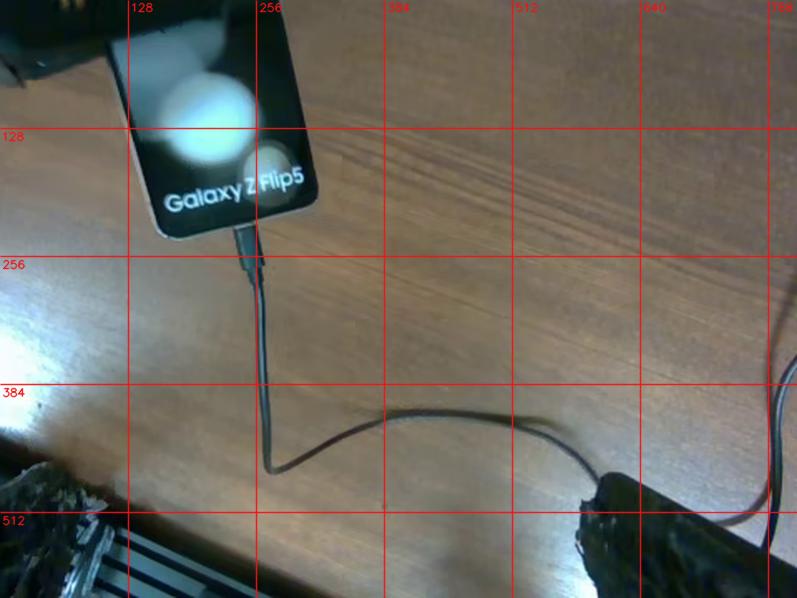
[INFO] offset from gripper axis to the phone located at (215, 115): left: 4.9 cm / up: 4.8 cm
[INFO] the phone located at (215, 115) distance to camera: 21.1 cm
